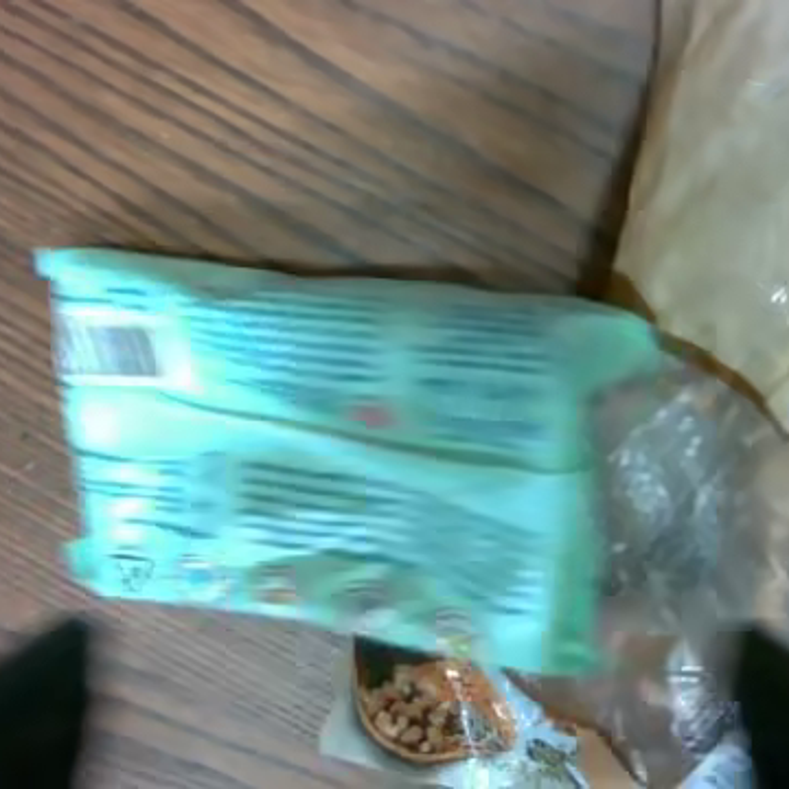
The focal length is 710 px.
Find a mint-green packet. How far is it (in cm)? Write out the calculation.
Location: (332, 426)
Edges: (63, 399), (597, 492)
Size in pixels = sqrt((597 - 63)**2 + (492 - 399)**2) = 542 px
Real size ~ 10.8 cm
Depth = focal length * real size / size in pixels = 710 * 10.8 / 542 = 14.1 cm
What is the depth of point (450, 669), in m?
0.160
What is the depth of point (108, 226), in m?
0.156
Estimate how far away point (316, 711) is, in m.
0.186
